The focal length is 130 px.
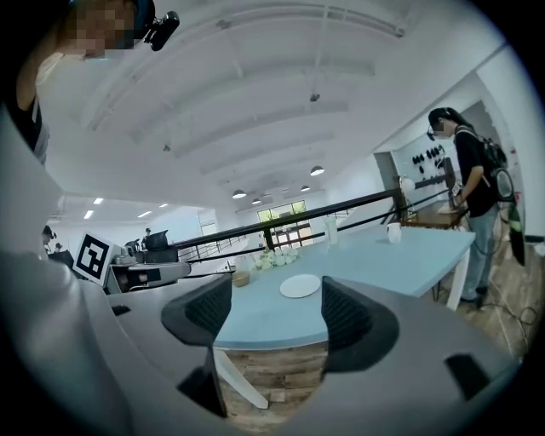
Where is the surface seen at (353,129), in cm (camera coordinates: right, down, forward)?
(234.4, -252.2, 301.7)

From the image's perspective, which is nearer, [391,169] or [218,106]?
[218,106]

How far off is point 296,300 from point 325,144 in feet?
17.66

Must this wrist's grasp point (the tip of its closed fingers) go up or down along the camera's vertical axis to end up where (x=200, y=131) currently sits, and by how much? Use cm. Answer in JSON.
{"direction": "up", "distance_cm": 222.0}

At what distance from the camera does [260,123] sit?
3.02 meters

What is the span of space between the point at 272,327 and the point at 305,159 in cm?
587.0

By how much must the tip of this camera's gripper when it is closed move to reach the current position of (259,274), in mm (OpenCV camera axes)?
(-71, 266, 539)

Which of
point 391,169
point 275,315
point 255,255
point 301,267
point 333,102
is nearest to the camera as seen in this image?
point 275,315

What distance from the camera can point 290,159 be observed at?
5.12 m

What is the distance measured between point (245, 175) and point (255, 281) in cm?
545.0

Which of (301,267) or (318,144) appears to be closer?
(301,267)

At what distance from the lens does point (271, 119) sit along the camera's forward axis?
117.73 inches

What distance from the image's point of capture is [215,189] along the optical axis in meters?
5.64

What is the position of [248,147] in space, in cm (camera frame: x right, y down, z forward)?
(-85.3, -221.2, 393.1)

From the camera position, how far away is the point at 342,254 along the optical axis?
62.5cm

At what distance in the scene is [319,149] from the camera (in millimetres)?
4685

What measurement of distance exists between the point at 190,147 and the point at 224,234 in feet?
11.59

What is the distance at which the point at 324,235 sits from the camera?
1.10 metres

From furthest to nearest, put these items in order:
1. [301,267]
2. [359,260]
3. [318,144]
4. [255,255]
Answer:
[318,144]
[255,255]
[301,267]
[359,260]

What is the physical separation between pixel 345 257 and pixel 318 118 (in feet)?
13.43

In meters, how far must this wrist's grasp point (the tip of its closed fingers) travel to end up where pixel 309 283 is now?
0.41

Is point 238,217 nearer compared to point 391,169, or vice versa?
point 391,169

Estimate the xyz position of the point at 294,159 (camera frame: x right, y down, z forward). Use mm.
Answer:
(850, -2325, 5160)

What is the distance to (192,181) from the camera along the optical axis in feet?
14.03

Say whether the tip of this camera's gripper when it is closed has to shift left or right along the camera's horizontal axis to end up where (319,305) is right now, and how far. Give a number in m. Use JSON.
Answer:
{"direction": "right", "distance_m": 0.138}

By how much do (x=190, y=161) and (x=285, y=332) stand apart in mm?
4915

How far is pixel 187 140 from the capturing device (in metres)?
2.83
